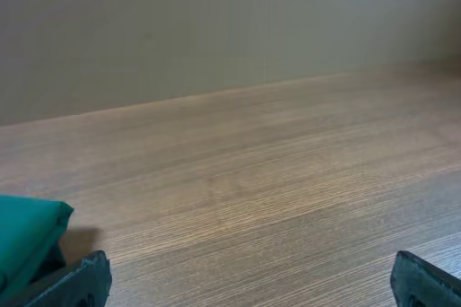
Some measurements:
Operator: is the green cloth at pixel [16, 225] left of the jaws
[A] Yes
[B] No
Robot: [A]
Operator: Along the approach axis only, how far from the fingertips to the green cloth at pixel [16, 225]?
[A] 6cm
[B] 2cm
[C] 3cm
[D] 12cm
Robot: [D]
